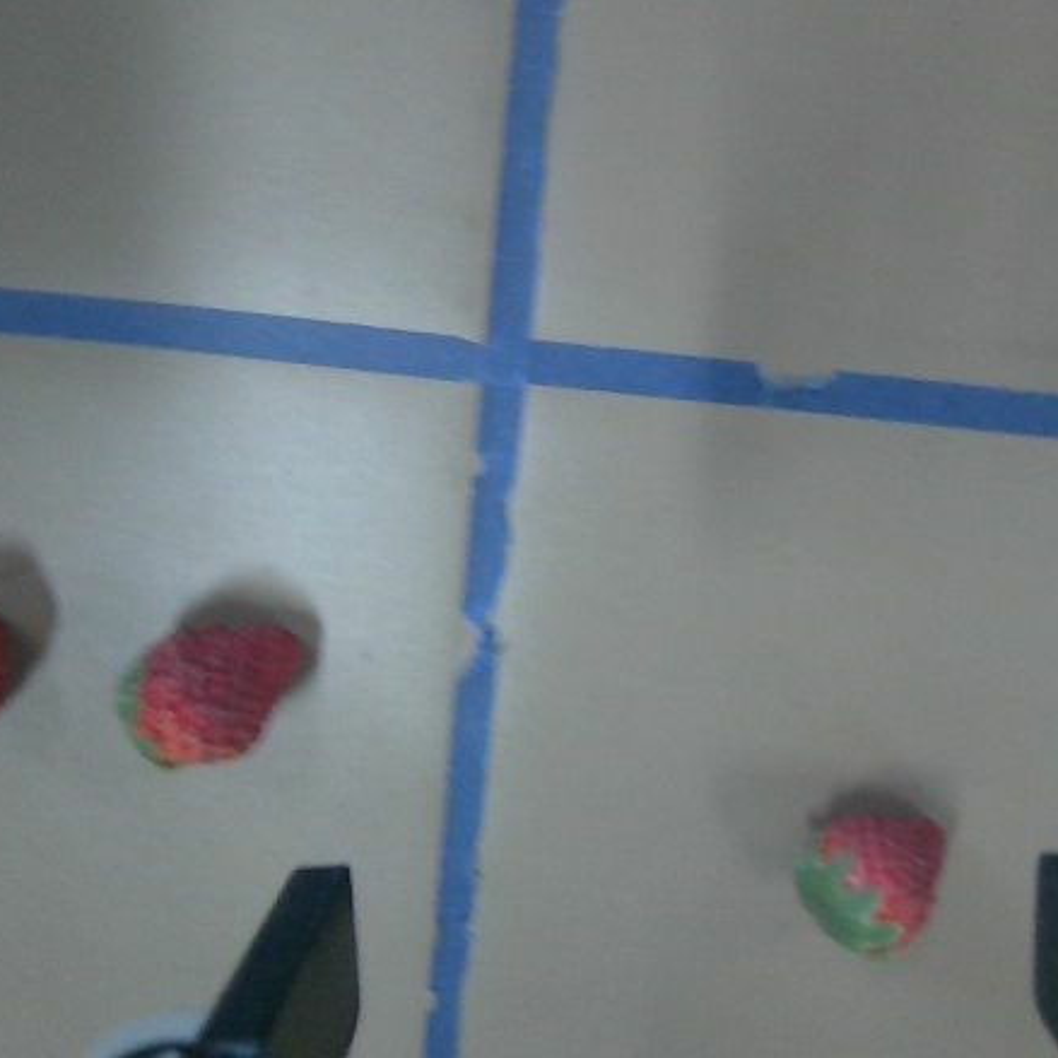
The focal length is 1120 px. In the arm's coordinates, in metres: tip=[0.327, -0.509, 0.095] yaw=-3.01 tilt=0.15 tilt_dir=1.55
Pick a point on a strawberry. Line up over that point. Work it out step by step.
Strawberry: at (871, 866)
Where the gripper would land: (669, 624)
Offset right in the image ≈ 0.044 m
Offset up in the image ≈ -0.051 m
Image right, in the arm's axes = (cos(yaw), sin(yaw)) = (cos(-3.01), sin(-3.01)) = (-0.991, -0.131)
Image up, in the arm's axes = (-sin(yaw), cos(yaw)) = (0.131, -0.991)
Move = offset right × image right + offset up × image up = 0.044 × (-0.991, -0.131) + (-0.051) × (0.131, -0.991) = (-0.050, 0.045) m
Target = tip + move = (0.327, -0.509) + (-0.050, 0.045) = (0.277, -0.464) m
Length of the move = √((-0.050)² + 0.045²) = 0.067 m
Already lined up (within 0.02 m)? 0.067 ≥ 0.02, so no
